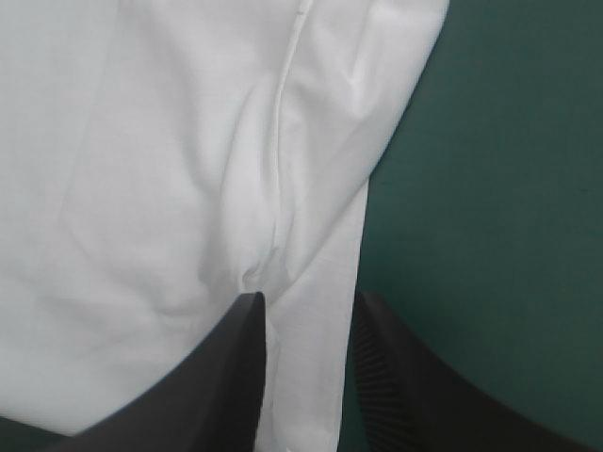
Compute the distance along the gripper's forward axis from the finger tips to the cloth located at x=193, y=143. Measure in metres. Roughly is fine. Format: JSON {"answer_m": 0.12}
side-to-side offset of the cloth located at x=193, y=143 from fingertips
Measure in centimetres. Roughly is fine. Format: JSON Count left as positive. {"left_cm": 5}
